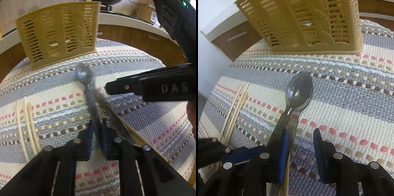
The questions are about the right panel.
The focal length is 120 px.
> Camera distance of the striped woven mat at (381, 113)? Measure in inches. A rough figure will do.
About 5 in.
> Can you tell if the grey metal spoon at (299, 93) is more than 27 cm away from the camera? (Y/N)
N
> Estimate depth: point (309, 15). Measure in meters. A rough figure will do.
It's 0.14 m away.
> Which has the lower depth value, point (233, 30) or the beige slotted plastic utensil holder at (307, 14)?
That's the beige slotted plastic utensil holder at (307, 14).
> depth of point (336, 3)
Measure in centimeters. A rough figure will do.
11 cm from the camera.
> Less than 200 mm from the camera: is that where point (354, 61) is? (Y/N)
Y
